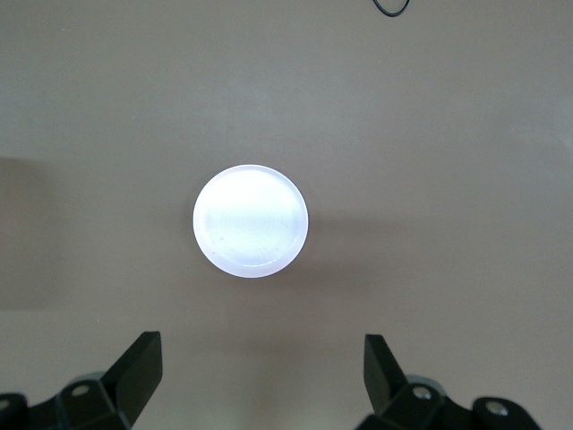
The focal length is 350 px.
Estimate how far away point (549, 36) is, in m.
0.53
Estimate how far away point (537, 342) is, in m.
0.61
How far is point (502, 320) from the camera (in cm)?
60.3
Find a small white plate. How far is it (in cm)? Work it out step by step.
Pixel: (249, 214)
Edge pixels: (193, 221), (307, 221)
Span in the image = 307 - 193 = 114 px
True span: about 18.3 cm
Distance from the camera = focal length * true span / span in the image = 350 * 18.3 / 114 = 56.2 cm
